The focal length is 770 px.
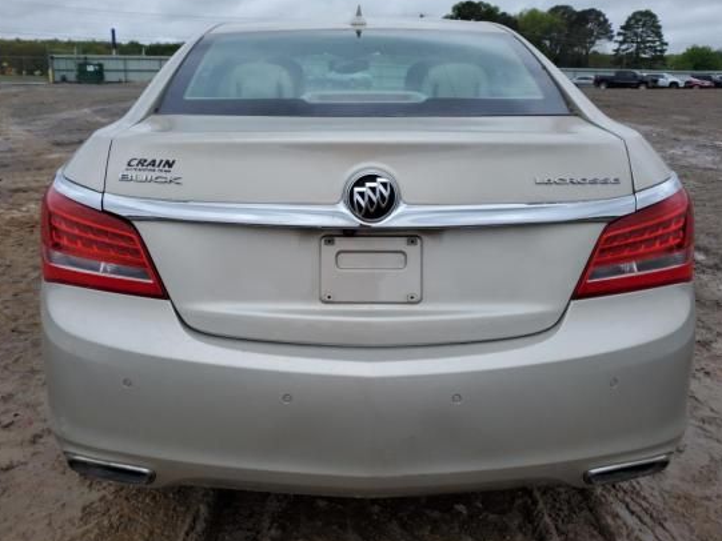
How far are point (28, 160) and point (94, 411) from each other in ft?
33.2

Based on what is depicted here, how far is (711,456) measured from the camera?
2981mm

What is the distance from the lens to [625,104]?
25212 mm

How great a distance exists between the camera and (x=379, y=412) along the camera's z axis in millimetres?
1872

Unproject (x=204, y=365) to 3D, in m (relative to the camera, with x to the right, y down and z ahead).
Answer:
(-0.39, 0.24, 1.90)

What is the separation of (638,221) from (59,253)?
5.01 feet

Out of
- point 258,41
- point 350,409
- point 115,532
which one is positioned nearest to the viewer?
point 350,409

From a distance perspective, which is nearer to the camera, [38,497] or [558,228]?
[558,228]

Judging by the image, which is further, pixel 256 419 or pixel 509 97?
pixel 509 97

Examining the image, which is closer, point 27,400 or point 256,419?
point 256,419

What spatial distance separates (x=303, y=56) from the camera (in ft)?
9.43

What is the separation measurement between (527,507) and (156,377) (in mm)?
1407

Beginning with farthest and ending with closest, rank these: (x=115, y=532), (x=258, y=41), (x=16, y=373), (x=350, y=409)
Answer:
(x=16, y=373) > (x=258, y=41) > (x=115, y=532) > (x=350, y=409)

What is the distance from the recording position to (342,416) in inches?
73.8

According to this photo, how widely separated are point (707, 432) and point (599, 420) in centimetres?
148

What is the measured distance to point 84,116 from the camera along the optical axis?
18.7 m

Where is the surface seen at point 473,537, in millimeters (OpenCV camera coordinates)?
(357, 853, 2462)

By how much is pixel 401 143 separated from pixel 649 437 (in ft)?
3.35

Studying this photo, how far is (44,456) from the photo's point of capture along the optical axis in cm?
293

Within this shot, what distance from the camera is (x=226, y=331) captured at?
194cm

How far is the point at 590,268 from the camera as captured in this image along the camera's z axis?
1970 mm

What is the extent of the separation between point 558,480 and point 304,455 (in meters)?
0.67

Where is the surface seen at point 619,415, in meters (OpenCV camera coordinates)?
(0.67, 0.37, 1.99)
